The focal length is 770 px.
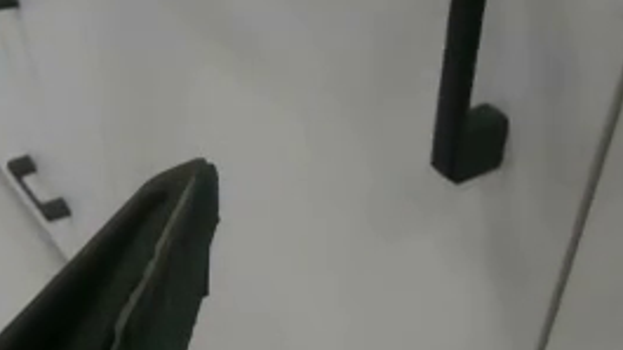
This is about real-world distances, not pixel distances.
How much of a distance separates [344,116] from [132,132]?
0.24 m

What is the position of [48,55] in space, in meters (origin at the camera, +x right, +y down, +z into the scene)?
(-0.190, -0.088, 0.620)

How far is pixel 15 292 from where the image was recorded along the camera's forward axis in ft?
3.31

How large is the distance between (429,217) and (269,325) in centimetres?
18.4

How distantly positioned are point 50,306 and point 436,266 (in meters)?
0.21

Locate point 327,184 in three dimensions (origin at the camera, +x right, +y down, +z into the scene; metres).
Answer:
(0.008, 0.004, 0.338)

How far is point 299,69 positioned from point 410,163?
7.0 centimetres

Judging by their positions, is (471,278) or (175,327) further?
(471,278)

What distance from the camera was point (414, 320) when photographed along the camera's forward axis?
31.6cm

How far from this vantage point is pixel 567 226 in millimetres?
230

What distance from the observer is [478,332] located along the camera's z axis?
28.4cm

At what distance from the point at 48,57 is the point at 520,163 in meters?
0.47

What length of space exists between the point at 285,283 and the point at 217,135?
3.29 inches

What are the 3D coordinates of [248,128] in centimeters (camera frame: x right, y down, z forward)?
(-2.9, -2.2, 38.2)

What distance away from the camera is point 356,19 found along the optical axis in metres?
0.28

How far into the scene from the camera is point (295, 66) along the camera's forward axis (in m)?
0.33

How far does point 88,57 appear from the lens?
54.4cm

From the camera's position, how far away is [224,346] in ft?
1.71

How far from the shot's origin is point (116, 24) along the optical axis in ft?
1.57
